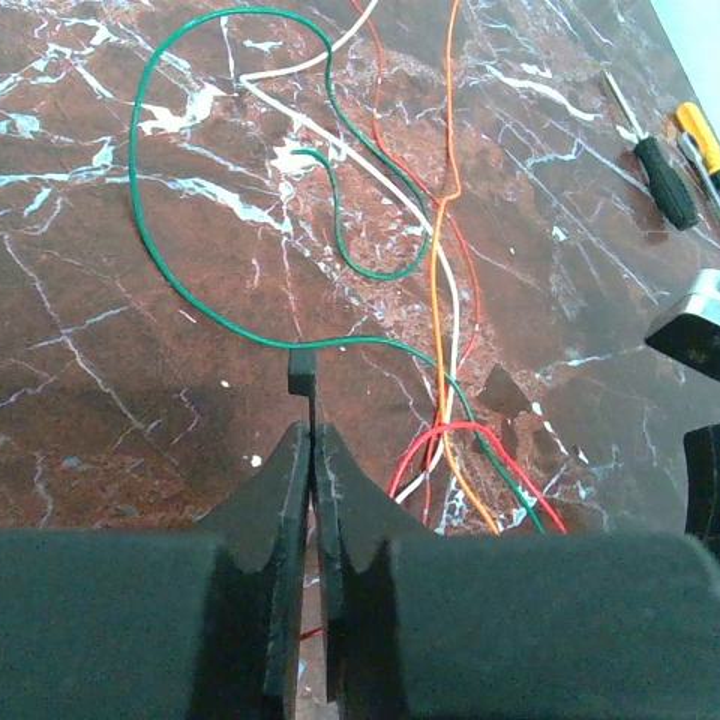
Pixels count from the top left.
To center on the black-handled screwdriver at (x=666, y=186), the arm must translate right.
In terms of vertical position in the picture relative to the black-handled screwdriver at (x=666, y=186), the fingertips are further down.
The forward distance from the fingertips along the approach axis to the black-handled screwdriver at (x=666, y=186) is 0.27m.
